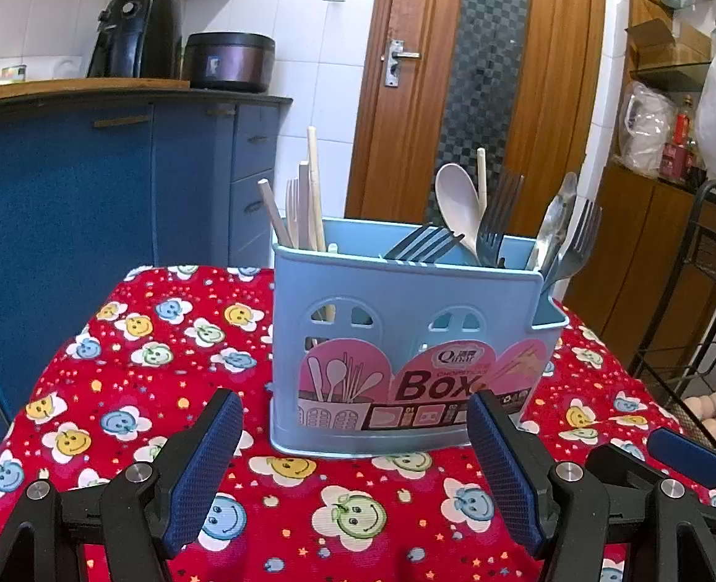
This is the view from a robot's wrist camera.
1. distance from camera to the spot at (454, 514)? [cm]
19.2 centimeters
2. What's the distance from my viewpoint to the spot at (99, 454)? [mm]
186 millimeters
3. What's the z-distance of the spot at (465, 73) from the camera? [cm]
117.3 centimeters
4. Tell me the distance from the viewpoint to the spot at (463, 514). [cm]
19.2 centimeters
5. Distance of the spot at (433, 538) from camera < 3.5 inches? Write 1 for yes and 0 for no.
0
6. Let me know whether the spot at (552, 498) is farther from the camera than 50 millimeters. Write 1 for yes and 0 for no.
1
